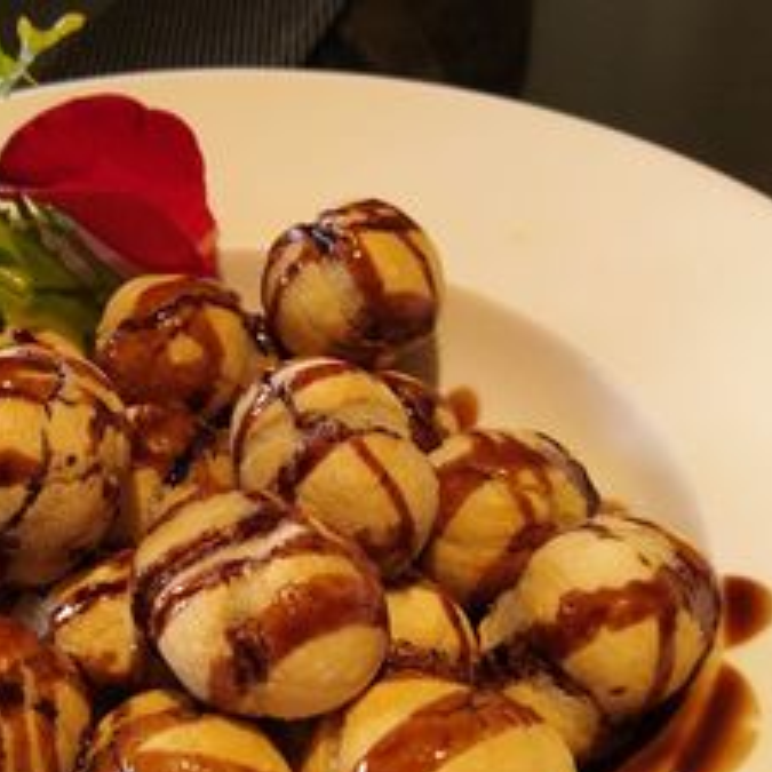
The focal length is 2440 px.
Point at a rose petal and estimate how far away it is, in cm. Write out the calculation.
Pixel: (118, 180)
Endpoints: (18, 128), (214, 235)
Size in the image = sqrt((214 - 18)**2 + (235 - 128)**2) = 223 px
Physical size ~ 4.0 cm
Depth = focal length * physical size / size in the image = 2440 * 4.0 / 223 = 43.8 cm
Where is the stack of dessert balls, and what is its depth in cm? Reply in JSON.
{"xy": [245, 598], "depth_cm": 34.3}
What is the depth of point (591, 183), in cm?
44.7
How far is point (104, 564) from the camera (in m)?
0.377
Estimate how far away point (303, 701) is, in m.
0.346
